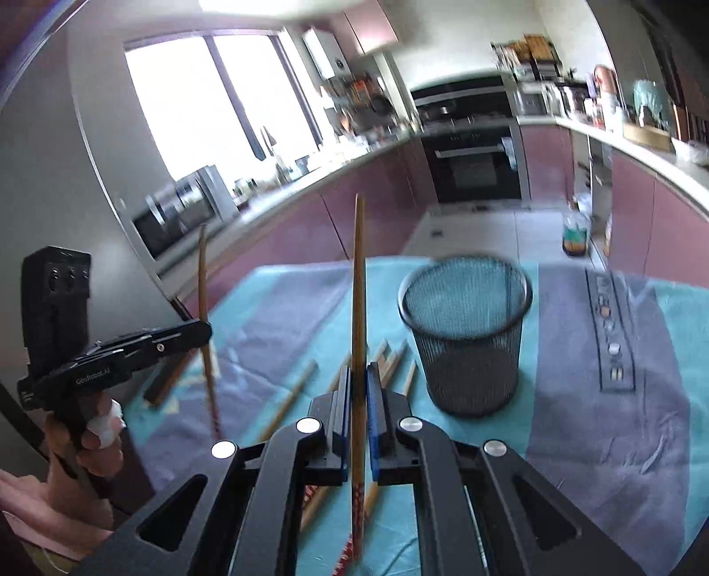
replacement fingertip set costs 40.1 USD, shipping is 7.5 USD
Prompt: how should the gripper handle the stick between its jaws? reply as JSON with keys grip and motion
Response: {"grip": "gentle but firm, keep it centred between the fingertips", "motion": "slow, keep it upright and avoid knocking the ends"}

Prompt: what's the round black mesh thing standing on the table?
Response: It's an open-topped black mesh bin or pencil holder.

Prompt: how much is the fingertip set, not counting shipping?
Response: 40.1 USD

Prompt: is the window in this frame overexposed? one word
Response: Yes

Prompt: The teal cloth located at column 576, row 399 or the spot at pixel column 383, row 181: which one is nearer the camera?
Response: The teal cloth located at column 576, row 399 is closer.

